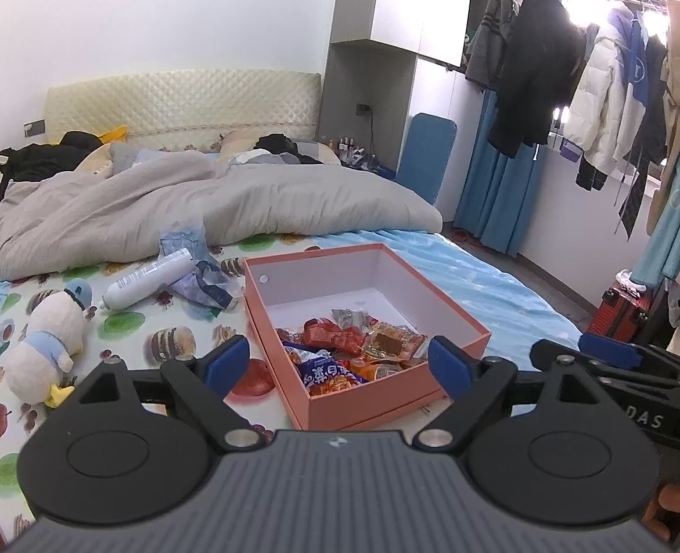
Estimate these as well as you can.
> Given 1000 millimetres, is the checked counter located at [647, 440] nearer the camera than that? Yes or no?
Not in this picture
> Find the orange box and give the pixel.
[362, 408]
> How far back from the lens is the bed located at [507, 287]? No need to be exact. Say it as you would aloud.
Eight hundred forty-seven millimetres
